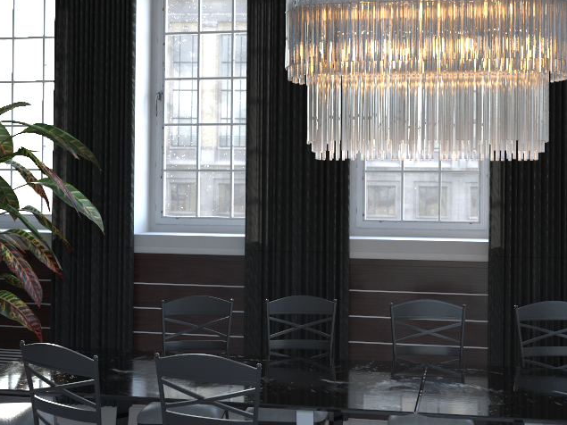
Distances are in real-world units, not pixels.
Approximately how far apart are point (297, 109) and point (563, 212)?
6.14 feet

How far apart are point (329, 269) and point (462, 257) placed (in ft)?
2.90

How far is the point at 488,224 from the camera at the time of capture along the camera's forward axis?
5058 mm

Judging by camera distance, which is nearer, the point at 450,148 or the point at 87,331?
the point at 450,148

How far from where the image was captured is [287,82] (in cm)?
535

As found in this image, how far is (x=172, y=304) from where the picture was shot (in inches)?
175

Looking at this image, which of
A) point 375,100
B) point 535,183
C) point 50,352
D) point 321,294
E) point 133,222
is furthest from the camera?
point 133,222

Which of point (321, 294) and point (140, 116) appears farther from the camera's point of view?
point (140, 116)

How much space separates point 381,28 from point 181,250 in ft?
9.34

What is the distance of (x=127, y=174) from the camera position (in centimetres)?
566

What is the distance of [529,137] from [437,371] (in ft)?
3.97

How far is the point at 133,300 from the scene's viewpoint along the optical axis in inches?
227

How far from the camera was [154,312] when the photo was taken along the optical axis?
225 inches

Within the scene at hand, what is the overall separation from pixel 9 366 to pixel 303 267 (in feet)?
6.97

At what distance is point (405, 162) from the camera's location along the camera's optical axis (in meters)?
5.60

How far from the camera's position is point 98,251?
18.7 ft

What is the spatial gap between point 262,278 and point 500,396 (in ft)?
8.05

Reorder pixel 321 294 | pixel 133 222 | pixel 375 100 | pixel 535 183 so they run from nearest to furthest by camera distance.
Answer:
pixel 375 100 < pixel 535 183 < pixel 321 294 < pixel 133 222

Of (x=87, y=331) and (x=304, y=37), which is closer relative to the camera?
(x=304, y=37)

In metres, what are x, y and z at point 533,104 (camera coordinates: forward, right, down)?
(3.25, 1.05, -0.46)

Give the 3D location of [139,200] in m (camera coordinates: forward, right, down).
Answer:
(5.91, -1.06, -0.09)

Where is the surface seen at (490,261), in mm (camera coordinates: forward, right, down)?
(5051, 1337, 315)

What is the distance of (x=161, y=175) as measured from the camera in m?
6.03
